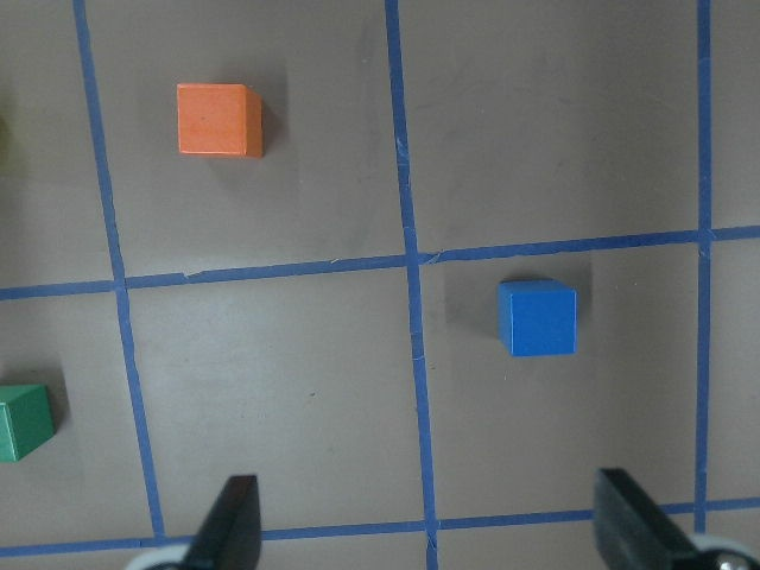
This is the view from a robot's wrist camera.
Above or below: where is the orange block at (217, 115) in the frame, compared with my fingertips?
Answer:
above
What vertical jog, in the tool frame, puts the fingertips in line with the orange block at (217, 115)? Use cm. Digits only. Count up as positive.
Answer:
15.1
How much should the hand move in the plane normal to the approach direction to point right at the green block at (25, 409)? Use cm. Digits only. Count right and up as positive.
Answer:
-30.8, -7.7
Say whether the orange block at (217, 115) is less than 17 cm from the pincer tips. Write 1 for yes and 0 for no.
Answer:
0
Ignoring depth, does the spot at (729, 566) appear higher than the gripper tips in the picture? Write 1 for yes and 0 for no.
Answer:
0
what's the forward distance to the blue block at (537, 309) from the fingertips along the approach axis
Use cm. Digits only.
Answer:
25.1
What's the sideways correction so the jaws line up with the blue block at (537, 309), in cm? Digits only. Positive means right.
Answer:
10.2
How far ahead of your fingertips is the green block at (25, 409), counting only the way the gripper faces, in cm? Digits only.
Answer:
28.7
